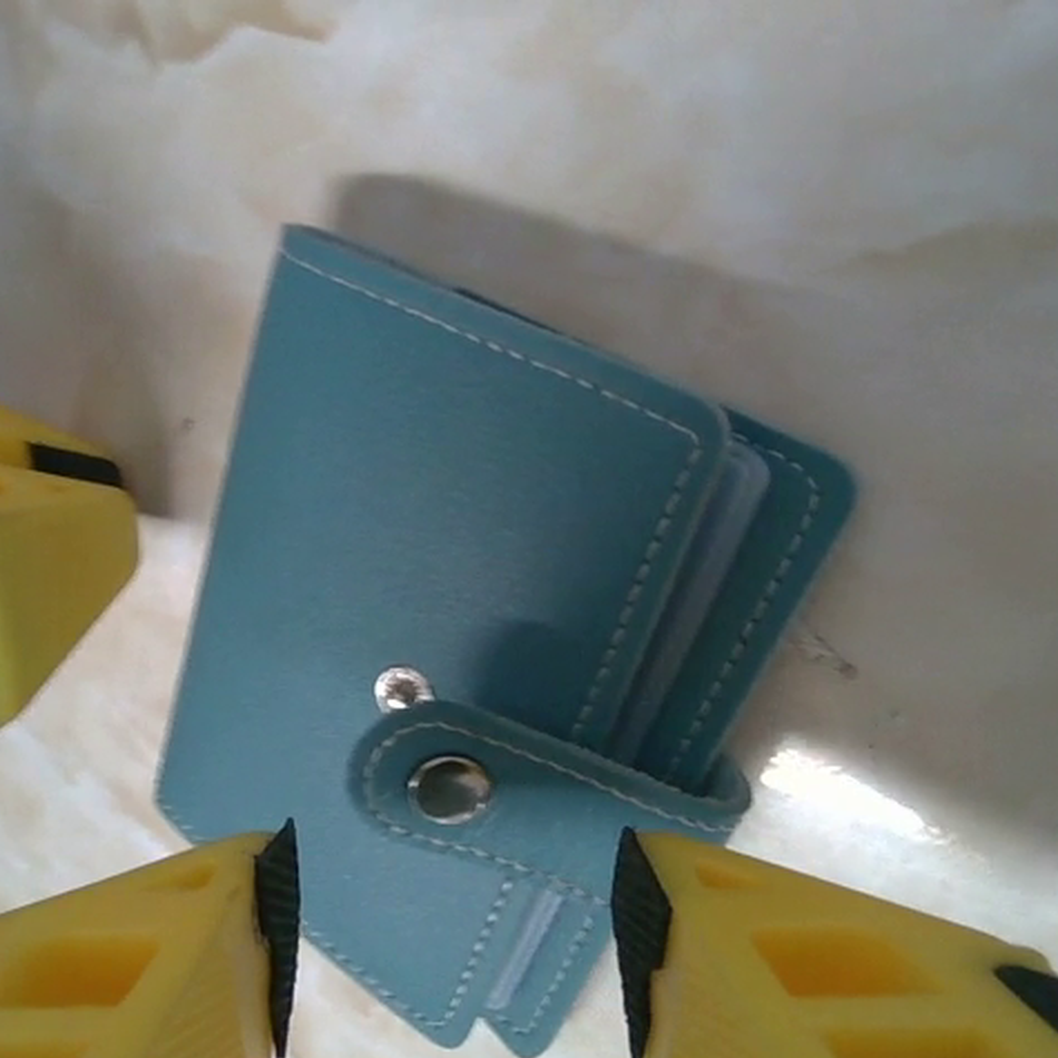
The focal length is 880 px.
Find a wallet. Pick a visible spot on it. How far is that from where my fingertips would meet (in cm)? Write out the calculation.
Where the fingertips would meet: pixel (456, 875), depth ≈ 9.3 cm
Wallet: pixel (511, 569), depth ≈ 10.7 cm
Forward = object depth - fingertip depth = 10.7 - 9.3 = 1.4 cm
Right of the fingertips ≈ 0.7 cm
Down from the fingertips ≈ -3.2 cm
Distance = sqrt(forward^2 + right^2 + down^2) = sqrt(1.4^2 + 0.7^2 + (-3.2)^2) = 3.6 cm
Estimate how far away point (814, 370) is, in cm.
10.1
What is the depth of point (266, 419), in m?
0.121
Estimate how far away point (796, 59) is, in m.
0.095
